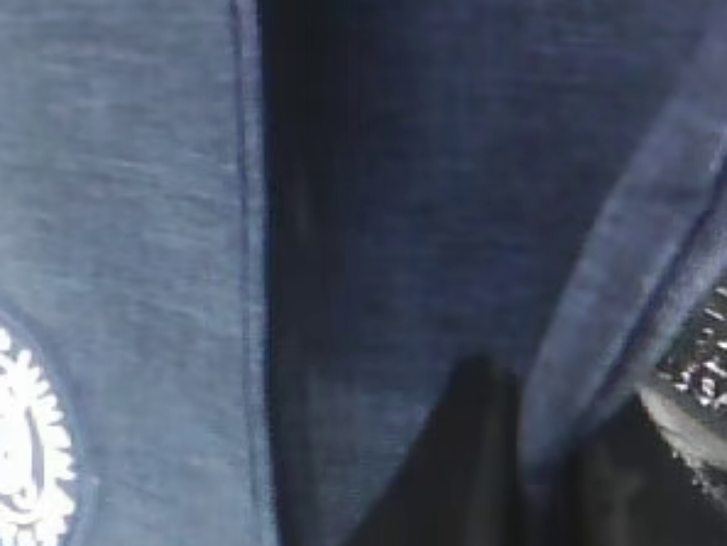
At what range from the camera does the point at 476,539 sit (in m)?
0.09

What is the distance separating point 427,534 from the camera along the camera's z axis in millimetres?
88

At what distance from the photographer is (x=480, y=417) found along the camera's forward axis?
104 mm

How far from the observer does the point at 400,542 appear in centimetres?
8.7

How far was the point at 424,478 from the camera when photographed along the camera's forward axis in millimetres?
95

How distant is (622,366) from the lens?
0.10 meters

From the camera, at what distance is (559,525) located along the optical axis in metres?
0.10

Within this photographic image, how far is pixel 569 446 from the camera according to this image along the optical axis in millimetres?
100

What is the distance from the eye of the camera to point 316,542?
5.17 inches
